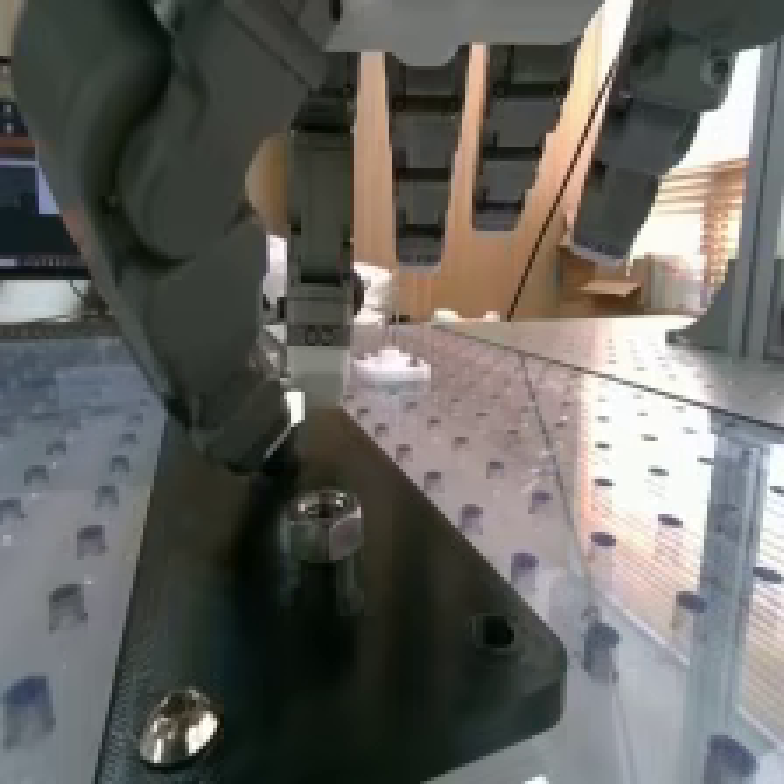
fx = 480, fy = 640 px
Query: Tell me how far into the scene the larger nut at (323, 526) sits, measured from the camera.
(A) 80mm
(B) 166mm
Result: (A) 80mm
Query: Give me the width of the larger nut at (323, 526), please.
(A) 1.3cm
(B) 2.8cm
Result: (A) 1.3cm
